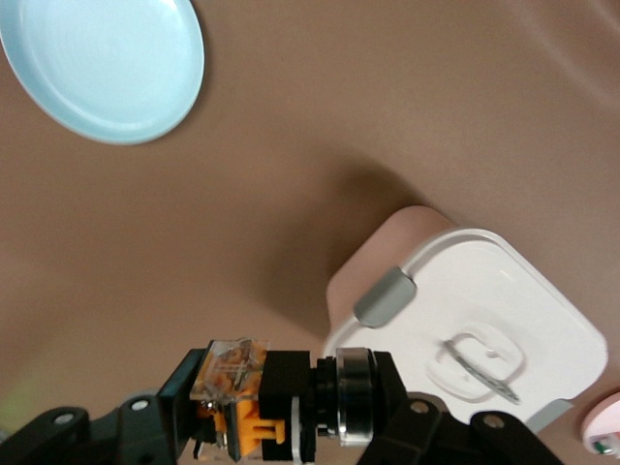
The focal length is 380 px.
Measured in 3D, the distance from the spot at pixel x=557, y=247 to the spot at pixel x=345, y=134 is 0.377 metres.
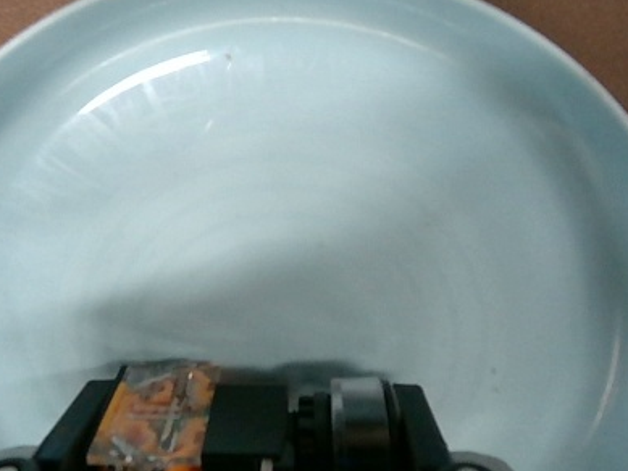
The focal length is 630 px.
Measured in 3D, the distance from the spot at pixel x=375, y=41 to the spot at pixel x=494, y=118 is 0.030 metres.
